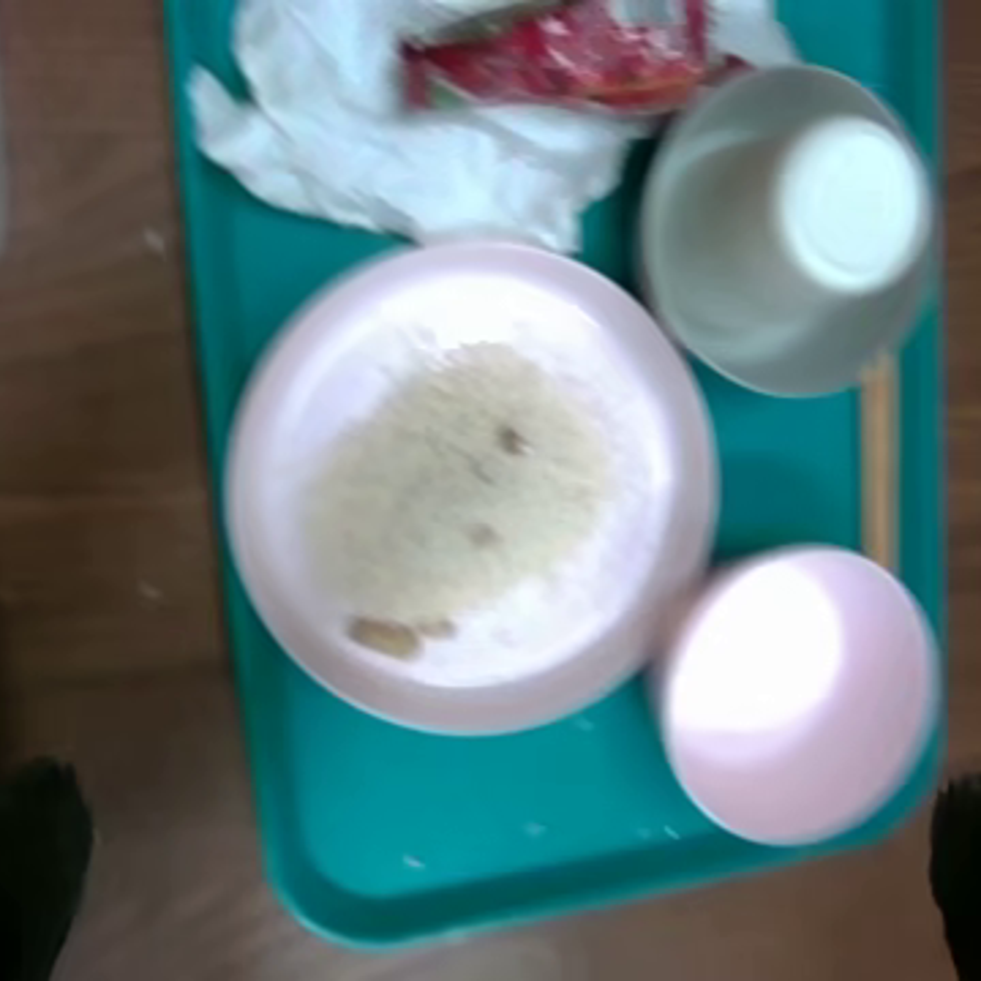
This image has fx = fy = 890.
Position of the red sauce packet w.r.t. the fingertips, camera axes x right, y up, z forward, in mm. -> 34, 186, 212
